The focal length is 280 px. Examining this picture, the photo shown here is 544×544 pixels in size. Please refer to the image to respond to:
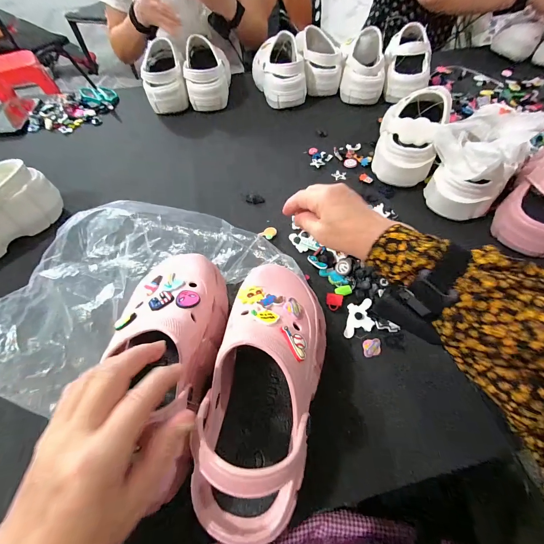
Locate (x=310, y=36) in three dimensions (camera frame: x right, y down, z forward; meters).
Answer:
(0.098, -0.602, 0.709)

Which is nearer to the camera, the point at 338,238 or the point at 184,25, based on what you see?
the point at 338,238

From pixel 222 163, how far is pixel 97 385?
51.8cm

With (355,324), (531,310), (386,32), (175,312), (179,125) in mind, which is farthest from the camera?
(386,32)

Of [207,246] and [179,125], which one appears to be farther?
[179,125]

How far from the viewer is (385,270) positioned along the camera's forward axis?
0.271m

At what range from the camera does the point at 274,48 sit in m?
0.671

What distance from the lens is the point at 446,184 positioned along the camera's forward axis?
44.3cm

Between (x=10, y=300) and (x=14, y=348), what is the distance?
55 mm

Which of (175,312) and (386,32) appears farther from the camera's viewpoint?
(386,32)

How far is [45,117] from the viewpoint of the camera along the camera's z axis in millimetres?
669

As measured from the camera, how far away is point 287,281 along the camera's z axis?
326 mm

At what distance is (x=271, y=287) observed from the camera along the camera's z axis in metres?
0.311

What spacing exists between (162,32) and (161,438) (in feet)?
3.152

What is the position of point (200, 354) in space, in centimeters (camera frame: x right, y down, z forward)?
(-7.5, 8.6, 28.8)

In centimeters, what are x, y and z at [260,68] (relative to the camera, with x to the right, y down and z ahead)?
(-2.9, -51.2, 69.8)

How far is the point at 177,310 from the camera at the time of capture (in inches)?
10.98

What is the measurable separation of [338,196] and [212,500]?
294mm

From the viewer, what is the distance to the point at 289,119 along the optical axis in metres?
0.661

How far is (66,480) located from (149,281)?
206 millimetres

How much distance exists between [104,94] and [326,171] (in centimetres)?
64.7

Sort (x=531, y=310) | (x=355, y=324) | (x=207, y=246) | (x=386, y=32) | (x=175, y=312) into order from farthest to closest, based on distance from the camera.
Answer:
(x=386, y=32) > (x=207, y=246) > (x=355, y=324) > (x=175, y=312) > (x=531, y=310)

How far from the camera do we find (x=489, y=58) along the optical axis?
2.767 ft
